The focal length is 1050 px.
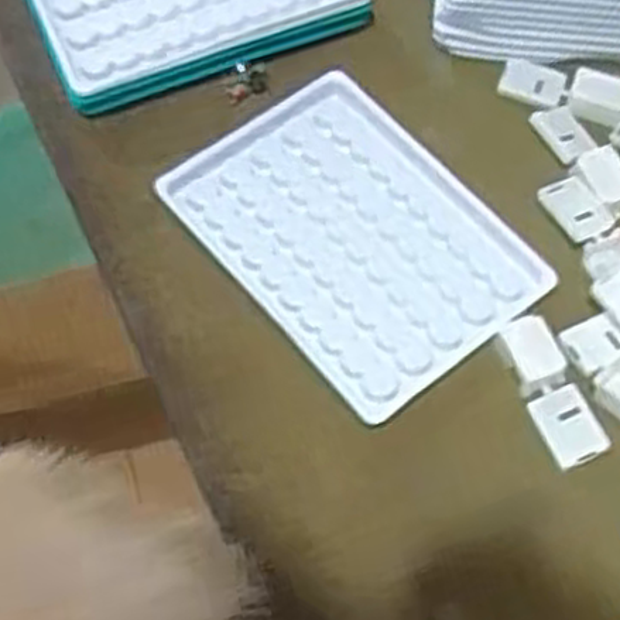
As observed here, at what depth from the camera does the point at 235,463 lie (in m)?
0.361

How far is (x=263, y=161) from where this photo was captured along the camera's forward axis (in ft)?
1.364

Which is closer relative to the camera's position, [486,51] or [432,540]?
[432,540]

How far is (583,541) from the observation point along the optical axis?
0.344 metres

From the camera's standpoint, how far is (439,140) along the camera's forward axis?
44.1 cm

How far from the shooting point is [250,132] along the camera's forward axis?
42.0 centimetres

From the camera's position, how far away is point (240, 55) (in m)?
0.432

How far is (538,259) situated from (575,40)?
10.8 centimetres

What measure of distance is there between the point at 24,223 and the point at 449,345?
91.8 cm

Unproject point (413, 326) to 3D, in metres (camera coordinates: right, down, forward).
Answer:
(0.038, 0.006, 0.380)

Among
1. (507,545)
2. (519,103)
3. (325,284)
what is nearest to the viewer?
(507,545)

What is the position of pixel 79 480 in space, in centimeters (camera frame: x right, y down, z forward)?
(-6.4, 4.8, 30.1)

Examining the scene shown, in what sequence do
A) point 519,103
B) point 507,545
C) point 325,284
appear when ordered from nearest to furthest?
point 507,545 → point 325,284 → point 519,103

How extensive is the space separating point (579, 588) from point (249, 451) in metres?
0.118

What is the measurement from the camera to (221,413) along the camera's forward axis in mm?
371

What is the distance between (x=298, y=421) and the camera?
366 mm

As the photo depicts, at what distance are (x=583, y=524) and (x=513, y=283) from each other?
93 mm

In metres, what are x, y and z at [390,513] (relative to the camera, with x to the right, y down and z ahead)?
(0.027, 0.068, 0.351)

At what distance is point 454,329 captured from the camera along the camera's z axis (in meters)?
0.381

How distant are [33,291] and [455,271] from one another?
51.5 cm

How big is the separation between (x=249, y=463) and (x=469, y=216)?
0.421ft

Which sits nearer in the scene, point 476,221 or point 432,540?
point 432,540

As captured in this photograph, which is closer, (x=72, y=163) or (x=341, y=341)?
(x=341, y=341)
